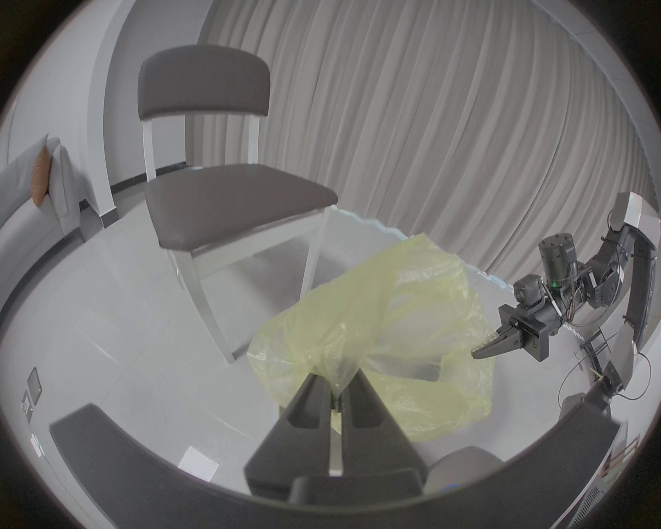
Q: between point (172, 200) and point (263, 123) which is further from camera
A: Between point (172, 200) and point (263, 123), the more distant from the lens is point (263, 123).
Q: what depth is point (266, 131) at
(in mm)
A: The camera sees point (266, 131) at a depth of 1260 mm.
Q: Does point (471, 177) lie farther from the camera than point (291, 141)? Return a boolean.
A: false
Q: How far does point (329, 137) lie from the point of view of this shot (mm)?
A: Point (329, 137) has a depth from the camera of 1182 mm.
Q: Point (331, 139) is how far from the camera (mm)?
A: The distance from the camera to point (331, 139) is 1181 mm.
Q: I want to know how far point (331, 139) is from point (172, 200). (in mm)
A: The estimated distance from point (172, 200) to point (331, 139) is 1297 mm.
